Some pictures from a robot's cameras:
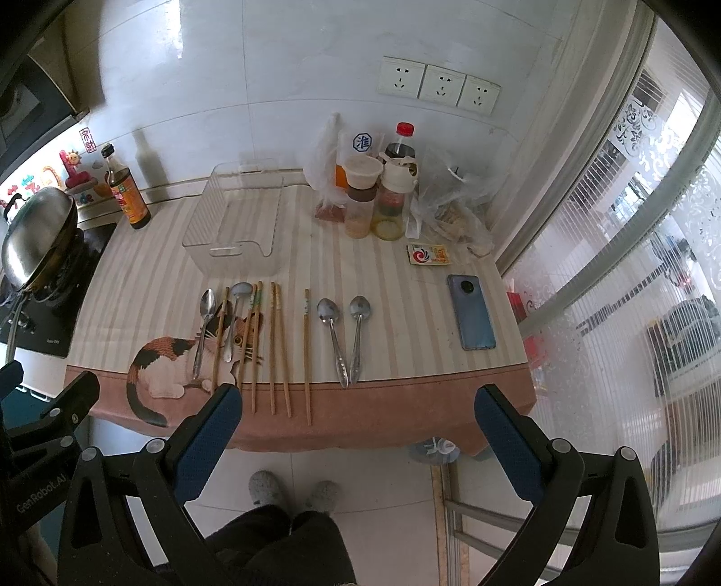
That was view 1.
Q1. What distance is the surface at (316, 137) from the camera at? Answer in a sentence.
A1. In this image, the depth of the surface at (316, 137) is roughly 51.3 centimetres.

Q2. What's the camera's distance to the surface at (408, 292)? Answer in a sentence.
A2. In this image, the depth of the surface at (408, 292) is roughly 51.8 centimetres.

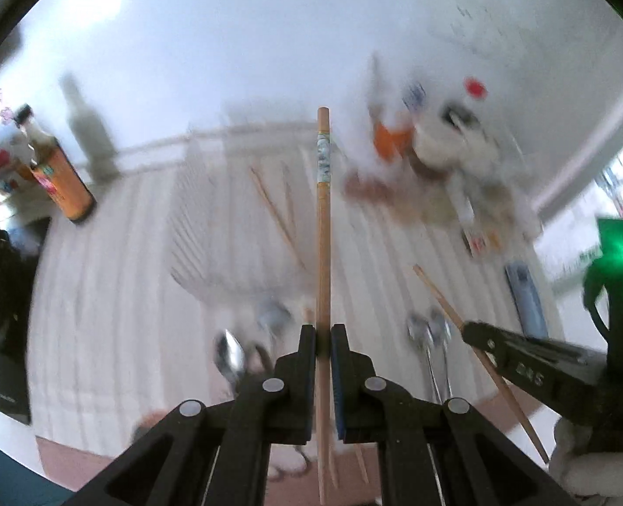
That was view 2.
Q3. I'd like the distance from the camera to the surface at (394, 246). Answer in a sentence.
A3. From the lens, the surface at (394, 246) is about 38.5 centimetres away.

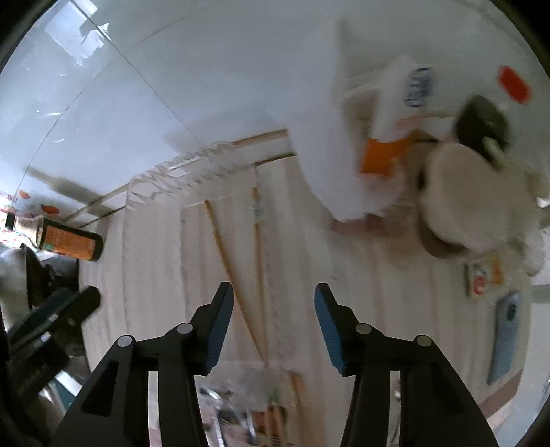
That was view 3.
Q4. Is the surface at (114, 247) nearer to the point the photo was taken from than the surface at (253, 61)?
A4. nope

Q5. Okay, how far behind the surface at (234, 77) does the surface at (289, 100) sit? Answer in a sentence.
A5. From the camera, the surface at (289, 100) is more distant than the surface at (234, 77) by 3.7 centimetres.

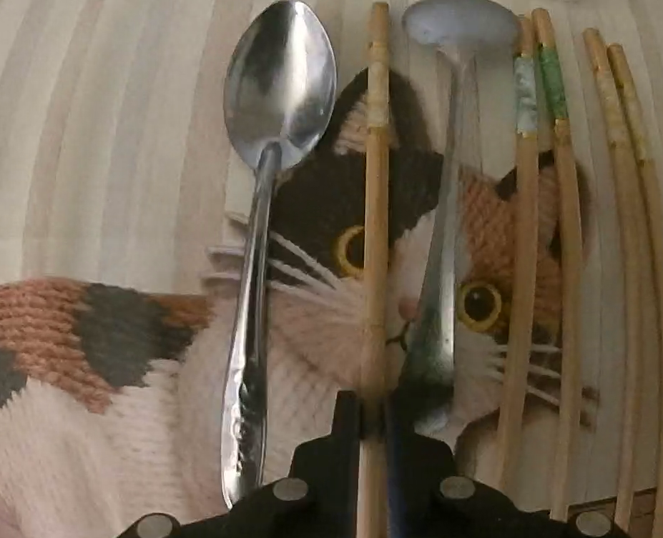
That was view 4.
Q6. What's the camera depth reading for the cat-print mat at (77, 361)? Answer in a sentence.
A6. Along the camera's viewing axis, the cat-print mat at (77, 361) is 12.8 centimetres out.

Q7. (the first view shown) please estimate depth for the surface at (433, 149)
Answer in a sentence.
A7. As far as I can tell, the surface at (433, 149) is 53.1 centimetres from the camera.

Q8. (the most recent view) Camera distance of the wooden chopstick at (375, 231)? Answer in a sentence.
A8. Seen from the camera, the wooden chopstick at (375, 231) lies at a depth of 12.7 centimetres.

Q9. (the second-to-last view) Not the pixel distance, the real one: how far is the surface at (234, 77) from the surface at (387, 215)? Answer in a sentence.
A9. The distance of the surface at (234, 77) from the surface at (387, 215) is about 23.0 centimetres.

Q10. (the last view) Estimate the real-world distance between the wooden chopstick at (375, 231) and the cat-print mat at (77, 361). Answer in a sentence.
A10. A straight line from the wooden chopstick at (375, 231) to the cat-print mat at (77, 361) would be 10.7 centimetres long.

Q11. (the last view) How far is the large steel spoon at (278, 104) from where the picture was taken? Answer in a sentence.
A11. Along the camera's viewing axis, the large steel spoon at (278, 104) is 12.5 centimetres out.

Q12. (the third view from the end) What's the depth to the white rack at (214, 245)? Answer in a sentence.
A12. Along the camera's viewing axis, the white rack at (214, 245) is 35.3 centimetres out.

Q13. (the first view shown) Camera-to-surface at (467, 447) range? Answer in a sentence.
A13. The depth at the surface at (467, 447) is 51.4 centimetres.

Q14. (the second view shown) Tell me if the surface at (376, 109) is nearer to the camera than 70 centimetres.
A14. yep

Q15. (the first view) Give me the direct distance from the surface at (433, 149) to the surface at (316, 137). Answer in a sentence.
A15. The actual distance between the surface at (433, 149) and the surface at (316, 137) is close to 25.7 centimetres.

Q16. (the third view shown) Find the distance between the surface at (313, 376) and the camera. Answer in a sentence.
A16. From where the picture was taken, the surface at (313, 376) is about 21.5 centimetres away.

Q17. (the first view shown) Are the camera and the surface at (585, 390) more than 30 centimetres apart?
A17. yep

